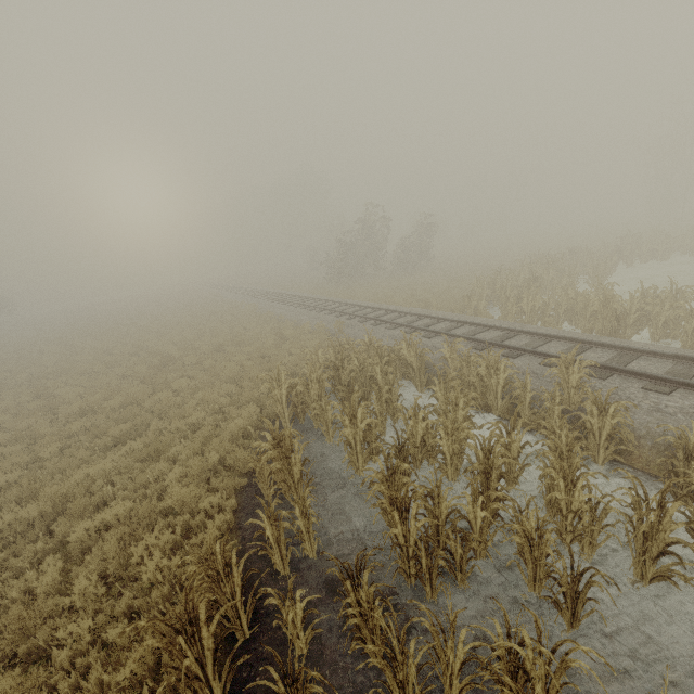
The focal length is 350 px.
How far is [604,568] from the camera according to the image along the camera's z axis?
5.14 meters

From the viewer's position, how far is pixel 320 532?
6.47 m

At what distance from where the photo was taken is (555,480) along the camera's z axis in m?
5.35

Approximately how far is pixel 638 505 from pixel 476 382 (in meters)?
4.99

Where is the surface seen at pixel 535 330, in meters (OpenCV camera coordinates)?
(7.19, -0.64, 13.26)

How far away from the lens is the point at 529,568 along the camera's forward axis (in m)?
4.74

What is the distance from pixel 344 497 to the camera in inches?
286

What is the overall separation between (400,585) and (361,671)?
1.24 metres

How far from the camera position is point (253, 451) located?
340 inches

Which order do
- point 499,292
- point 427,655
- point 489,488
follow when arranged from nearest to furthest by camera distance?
point 427,655 → point 489,488 → point 499,292

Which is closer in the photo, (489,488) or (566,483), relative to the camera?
(566,483)

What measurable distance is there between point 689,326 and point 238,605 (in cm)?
1386

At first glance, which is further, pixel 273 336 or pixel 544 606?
pixel 273 336

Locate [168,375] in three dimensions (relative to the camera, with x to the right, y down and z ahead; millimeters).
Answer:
(-7759, 1250, 15094)

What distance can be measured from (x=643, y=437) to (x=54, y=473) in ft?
46.2

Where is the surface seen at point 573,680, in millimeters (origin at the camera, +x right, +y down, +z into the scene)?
(2596, 3829, 3984)

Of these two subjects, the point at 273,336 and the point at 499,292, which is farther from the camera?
the point at 273,336

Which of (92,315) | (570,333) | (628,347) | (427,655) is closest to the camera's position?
(427,655)

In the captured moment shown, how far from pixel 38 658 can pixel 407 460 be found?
643cm

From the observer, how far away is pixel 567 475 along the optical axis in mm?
5094
